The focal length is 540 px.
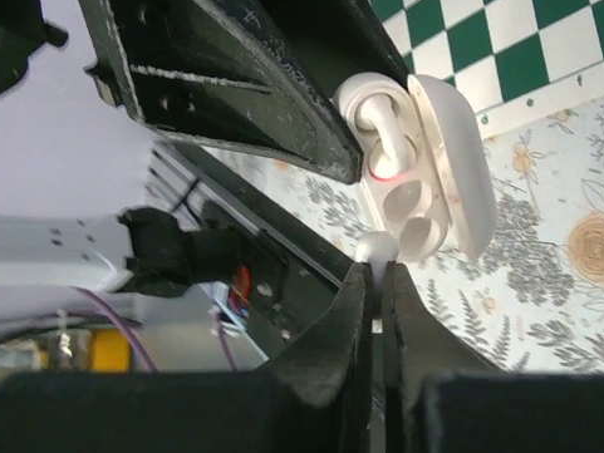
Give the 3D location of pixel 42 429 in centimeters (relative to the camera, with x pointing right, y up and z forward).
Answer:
(-1.5, -1.2, 3.5)

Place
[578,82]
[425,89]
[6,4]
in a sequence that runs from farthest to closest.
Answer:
[578,82] → [6,4] → [425,89]

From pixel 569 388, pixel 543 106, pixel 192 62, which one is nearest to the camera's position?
pixel 569 388

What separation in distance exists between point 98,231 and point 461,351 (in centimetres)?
51.1

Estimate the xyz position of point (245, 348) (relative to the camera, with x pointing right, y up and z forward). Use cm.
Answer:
(-6.3, -14.3, 66.1)

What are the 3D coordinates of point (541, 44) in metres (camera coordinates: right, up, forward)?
(0.158, 0.120, 0.334)

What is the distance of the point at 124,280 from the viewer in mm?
558

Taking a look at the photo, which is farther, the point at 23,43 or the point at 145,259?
the point at 145,259

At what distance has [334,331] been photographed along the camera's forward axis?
0.095m

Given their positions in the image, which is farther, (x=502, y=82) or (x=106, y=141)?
(x=106, y=141)

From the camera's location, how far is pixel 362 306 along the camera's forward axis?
10.8cm

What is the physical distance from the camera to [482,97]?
1.230 feet

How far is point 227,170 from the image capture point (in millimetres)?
699

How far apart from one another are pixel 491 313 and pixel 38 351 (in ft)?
3.196

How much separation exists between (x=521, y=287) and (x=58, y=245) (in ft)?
1.302

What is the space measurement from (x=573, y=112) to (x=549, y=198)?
5.8 centimetres

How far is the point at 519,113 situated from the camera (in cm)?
35.1

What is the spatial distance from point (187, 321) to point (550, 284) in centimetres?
56.2

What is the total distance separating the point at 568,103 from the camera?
1.055 feet

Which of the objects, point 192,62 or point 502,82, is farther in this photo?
point 502,82

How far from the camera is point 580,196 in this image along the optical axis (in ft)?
1.042

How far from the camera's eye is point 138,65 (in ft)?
0.588

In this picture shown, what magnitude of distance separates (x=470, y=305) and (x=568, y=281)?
8.2 centimetres
